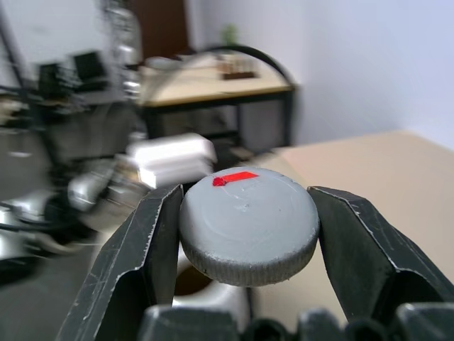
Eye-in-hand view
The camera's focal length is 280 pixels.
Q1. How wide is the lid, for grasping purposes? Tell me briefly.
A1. Just about 4.2 centimeters.

